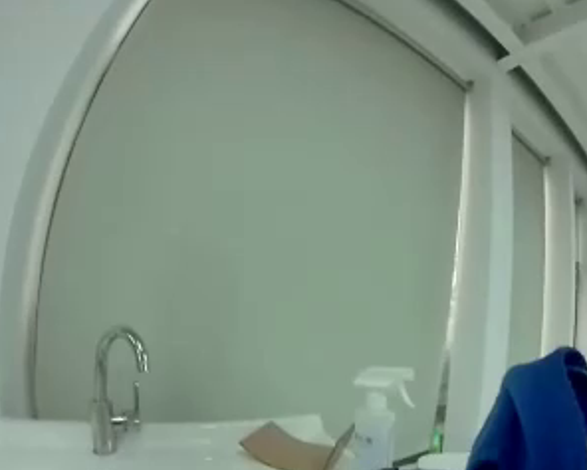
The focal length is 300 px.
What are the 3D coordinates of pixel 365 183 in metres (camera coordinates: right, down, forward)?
(0.283, -0.217, 1.230)

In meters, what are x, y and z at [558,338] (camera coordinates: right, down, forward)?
(1.829, 0.631, 1.449)

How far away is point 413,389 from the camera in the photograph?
109.7 cm

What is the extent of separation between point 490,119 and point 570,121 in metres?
1.047

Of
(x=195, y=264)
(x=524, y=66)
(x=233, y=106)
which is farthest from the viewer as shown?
(x=524, y=66)

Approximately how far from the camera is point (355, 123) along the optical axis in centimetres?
127.6

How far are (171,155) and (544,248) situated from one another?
237.8 centimetres

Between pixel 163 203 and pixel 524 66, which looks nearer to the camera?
pixel 163 203

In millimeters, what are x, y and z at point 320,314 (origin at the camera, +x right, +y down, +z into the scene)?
(86, 274, 1035)

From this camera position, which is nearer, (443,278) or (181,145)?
(181,145)

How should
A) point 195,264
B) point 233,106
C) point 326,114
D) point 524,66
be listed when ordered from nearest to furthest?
1. point 195,264
2. point 233,106
3. point 326,114
4. point 524,66

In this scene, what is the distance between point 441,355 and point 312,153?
3.482 feet

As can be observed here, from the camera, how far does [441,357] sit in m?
1.202

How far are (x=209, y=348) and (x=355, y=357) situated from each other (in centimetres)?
52.4

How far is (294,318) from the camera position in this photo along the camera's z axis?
39.40 inches

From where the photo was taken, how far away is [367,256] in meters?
1.157

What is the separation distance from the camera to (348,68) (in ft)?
4.360

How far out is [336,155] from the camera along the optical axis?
1204 mm

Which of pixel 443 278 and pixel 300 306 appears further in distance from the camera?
pixel 443 278

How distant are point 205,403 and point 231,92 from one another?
1.019m

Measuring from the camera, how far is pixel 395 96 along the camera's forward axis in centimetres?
141.6

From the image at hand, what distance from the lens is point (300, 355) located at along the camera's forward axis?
972 mm

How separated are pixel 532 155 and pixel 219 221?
2378 millimetres
